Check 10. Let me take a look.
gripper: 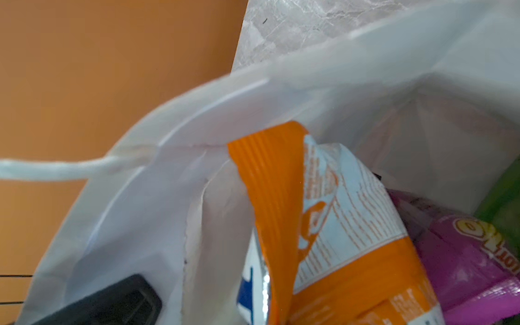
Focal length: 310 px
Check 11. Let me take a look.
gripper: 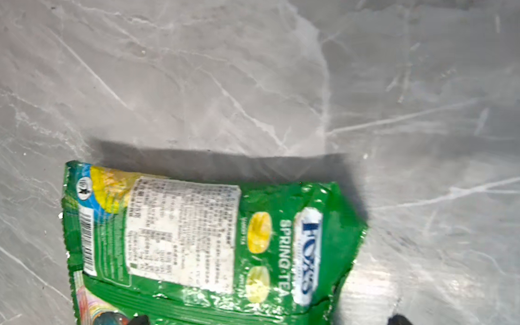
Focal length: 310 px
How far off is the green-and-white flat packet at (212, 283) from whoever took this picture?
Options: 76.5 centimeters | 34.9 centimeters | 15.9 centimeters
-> 15.9 centimeters
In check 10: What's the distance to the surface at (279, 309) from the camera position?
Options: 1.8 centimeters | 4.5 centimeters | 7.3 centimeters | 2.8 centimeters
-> 7.3 centimeters
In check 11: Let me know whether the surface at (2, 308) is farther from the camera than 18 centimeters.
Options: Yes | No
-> Yes
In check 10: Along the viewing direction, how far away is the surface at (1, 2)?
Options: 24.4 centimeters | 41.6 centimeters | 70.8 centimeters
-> 41.6 centimeters
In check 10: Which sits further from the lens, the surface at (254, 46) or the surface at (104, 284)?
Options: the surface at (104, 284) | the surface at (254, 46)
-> the surface at (254, 46)
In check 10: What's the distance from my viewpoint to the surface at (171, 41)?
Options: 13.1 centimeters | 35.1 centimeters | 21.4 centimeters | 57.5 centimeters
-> 57.5 centimeters
